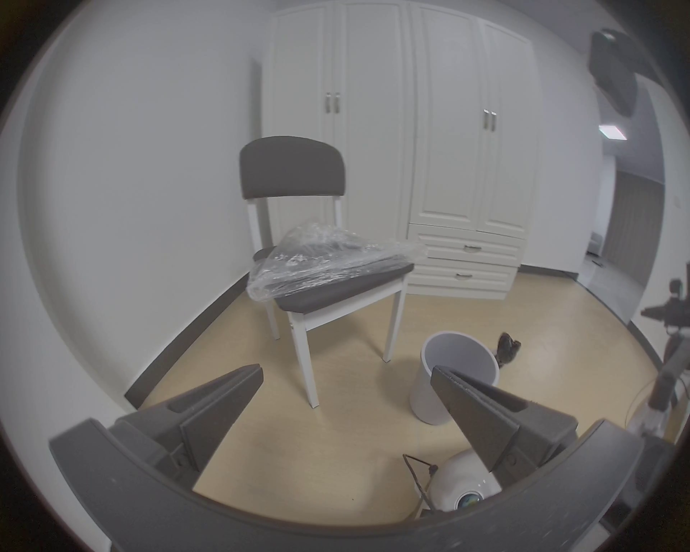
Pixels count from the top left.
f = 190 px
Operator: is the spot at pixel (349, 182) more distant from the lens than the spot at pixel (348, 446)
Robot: yep
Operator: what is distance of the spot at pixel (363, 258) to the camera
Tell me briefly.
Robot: Looks like 409 millimeters.
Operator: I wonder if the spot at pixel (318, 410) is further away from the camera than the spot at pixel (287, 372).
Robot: nope
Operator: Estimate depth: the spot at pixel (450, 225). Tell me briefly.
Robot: 906 millimeters.
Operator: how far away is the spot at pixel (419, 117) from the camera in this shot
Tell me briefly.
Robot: 681 millimeters from the camera.
